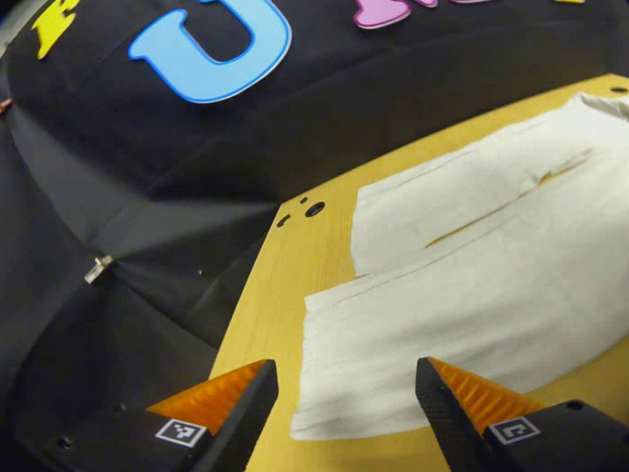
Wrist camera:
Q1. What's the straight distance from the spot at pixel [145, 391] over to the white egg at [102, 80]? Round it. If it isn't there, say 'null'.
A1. null

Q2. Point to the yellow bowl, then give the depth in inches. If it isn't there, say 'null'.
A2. null

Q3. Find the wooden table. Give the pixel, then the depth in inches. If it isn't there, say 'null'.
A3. [310, 264], 20 inches

